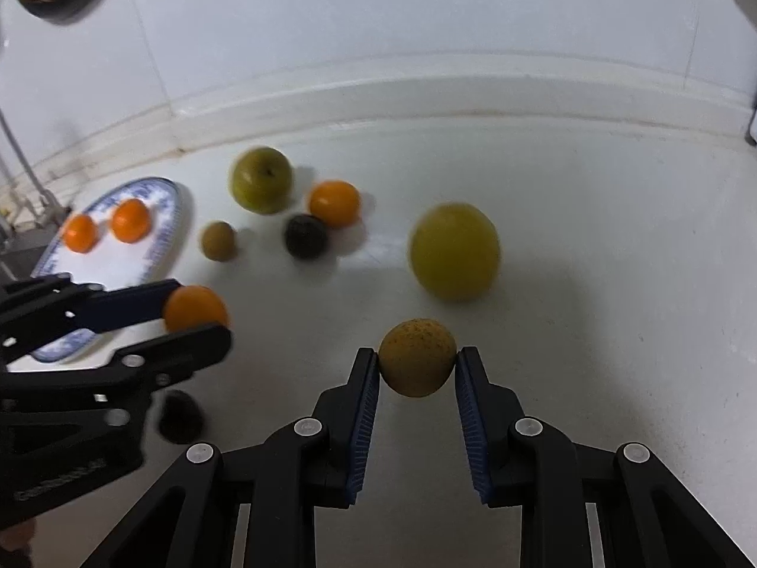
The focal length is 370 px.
The small brownish-yellow fruit at (x=219, y=241) or the speckled tan fruit at (x=416, y=353), farther from camera?

The small brownish-yellow fruit

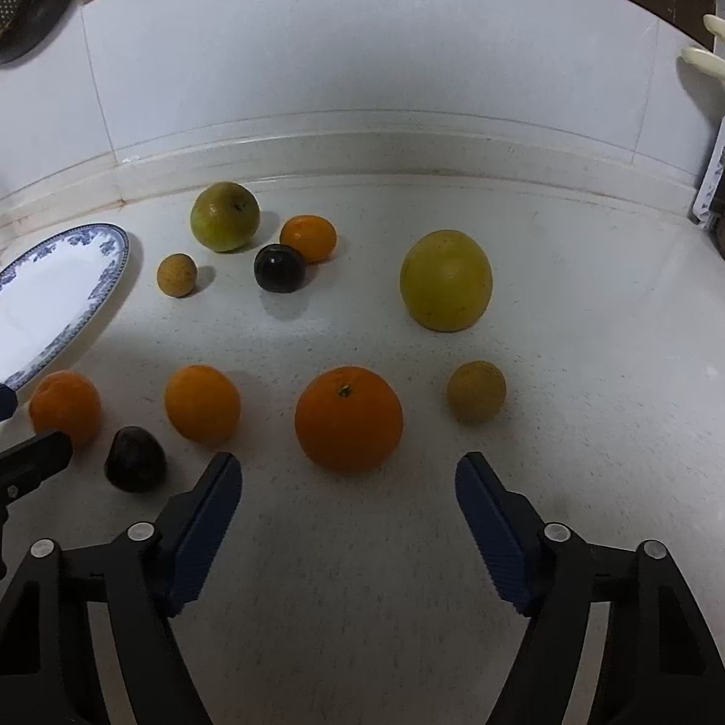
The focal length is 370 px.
The small tan fruit at (x=479, y=386) or the blue-and-white patterned plate, farther from camera?

The blue-and-white patterned plate

